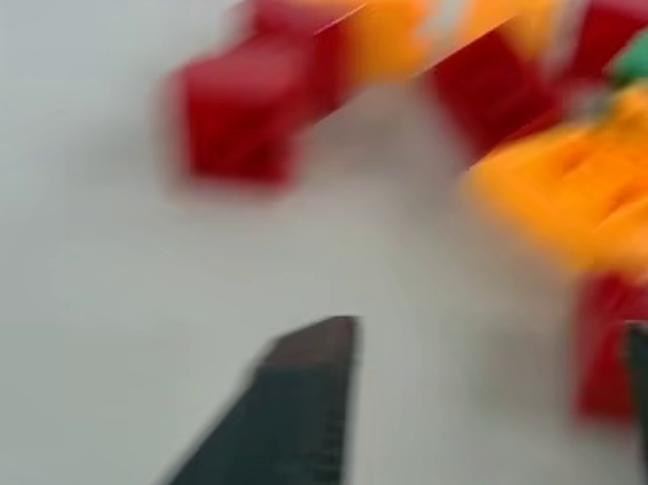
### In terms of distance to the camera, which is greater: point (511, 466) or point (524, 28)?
point (524, 28)

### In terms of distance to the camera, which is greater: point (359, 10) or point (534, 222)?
point (359, 10)

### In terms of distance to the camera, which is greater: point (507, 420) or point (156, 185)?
point (156, 185)

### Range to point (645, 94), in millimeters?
189

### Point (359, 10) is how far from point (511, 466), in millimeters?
147

